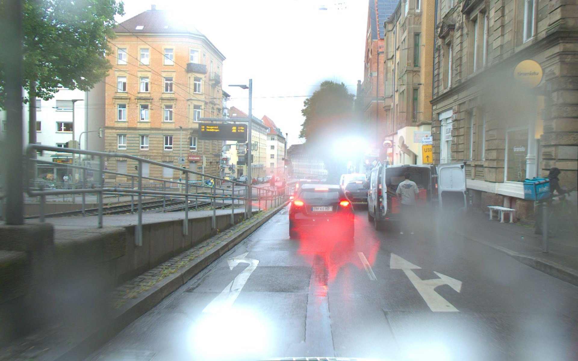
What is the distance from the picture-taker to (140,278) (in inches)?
270

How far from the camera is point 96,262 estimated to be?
521cm

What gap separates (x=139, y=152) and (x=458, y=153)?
51.3 m

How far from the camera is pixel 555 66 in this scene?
42.9 feet

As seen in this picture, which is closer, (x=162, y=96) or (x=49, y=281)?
(x=49, y=281)

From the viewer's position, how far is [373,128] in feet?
226

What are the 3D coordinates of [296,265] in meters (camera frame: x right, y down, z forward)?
(0.05, 1.58, 9.13)

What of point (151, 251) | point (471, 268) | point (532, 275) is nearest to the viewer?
point (151, 251)

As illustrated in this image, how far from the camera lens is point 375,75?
68.6m

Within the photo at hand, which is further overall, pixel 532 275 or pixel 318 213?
pixel 318 213

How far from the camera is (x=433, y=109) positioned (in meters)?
27.4

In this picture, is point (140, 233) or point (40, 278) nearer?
point (40, 278)

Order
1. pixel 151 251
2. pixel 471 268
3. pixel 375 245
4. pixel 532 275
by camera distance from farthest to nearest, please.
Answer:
pixel 375 245 → pixel 471 268 → pixel 532 275 → pixel 151 251

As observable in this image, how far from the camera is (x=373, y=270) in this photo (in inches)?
339

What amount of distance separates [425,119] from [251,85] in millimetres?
17013

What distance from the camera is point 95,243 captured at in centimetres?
535

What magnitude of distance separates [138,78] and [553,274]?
63.6m

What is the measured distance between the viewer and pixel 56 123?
65.4 m

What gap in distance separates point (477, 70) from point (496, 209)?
612 centimetres

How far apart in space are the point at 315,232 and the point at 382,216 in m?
2.98

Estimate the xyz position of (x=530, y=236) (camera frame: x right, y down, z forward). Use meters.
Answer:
(5.75, 1.37, 11.82)

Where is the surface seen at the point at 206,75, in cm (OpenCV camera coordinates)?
(-1227, -1369, 6868)

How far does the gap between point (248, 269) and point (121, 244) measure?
10.8 ft
